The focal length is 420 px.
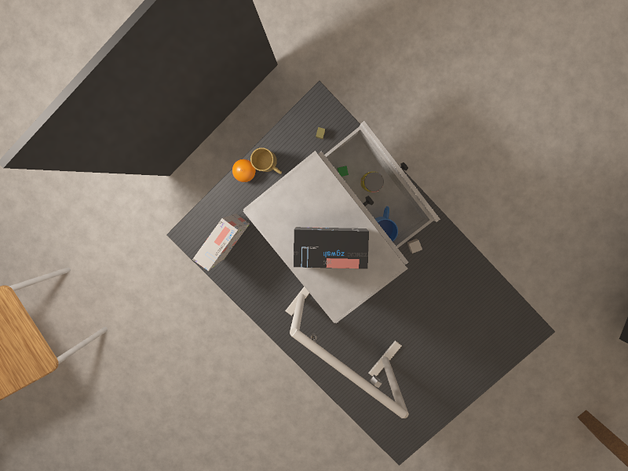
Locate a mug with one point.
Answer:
[264, 160]

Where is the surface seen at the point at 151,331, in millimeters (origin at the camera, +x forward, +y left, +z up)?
(2314, 890, -528)

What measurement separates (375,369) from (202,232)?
0.81 metres

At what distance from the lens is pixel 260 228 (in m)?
1.04

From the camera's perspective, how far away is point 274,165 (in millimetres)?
1455

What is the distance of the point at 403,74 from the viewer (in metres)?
2.12

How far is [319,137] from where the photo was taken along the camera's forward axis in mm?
1465

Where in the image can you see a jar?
(372, 181)

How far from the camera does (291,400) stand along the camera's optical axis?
2343 millimetres

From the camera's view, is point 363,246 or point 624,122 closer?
point 363,246

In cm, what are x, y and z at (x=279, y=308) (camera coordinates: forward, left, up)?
(156.6, 12.7, -27.3)

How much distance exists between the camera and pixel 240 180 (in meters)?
1.46

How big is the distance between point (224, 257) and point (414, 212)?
2.278 feet

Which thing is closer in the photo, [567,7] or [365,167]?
[365,167]

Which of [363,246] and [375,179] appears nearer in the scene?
[363,246]

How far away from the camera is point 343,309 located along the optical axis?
1059 mm

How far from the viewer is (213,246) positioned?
132.7 cm

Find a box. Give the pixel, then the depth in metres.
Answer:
(330,247), 0.977 metres

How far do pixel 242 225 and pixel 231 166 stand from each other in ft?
2.82

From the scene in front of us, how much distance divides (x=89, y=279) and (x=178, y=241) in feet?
3.48
